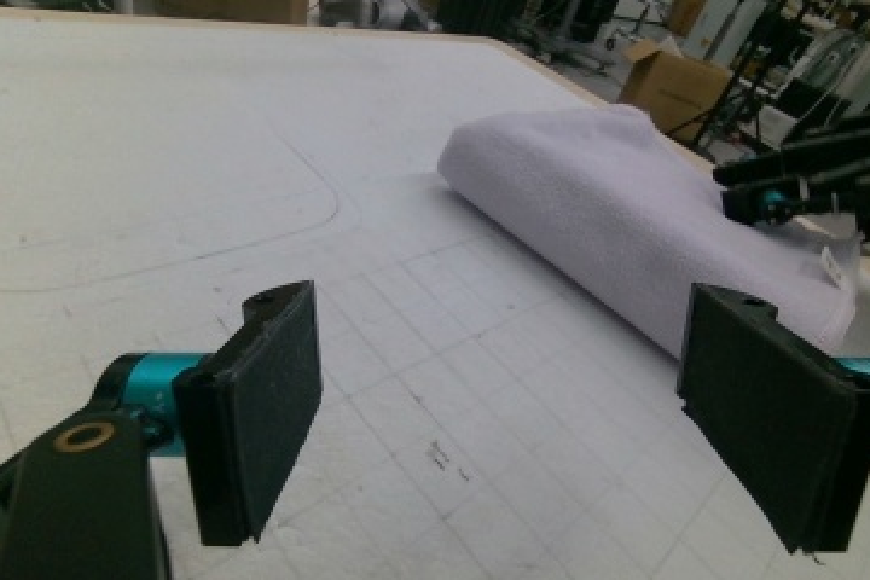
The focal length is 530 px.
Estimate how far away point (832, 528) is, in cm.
6.7
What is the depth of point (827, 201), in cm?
28.3
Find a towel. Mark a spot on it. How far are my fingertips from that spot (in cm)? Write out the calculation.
Where the fingertips would meet: pixel (494, 324), depth ~ 11.4 cm
Towel: pixel (576, 175), depth ~ 24.2 cm
Ahead = object depth - fingertip depth = 24.2 - 11.4 = 12.8 cm
Right of the fingertips ~ 4.9 cm
Down from the fingertips ~ -6.0 cm
Straight-line distance = sqrt(ahead**2 + right**2 + down**2) = sqrt(12.8**2 + 4.9**2 + (-6.0)**2) = 15.0 cm
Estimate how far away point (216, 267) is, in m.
0.192
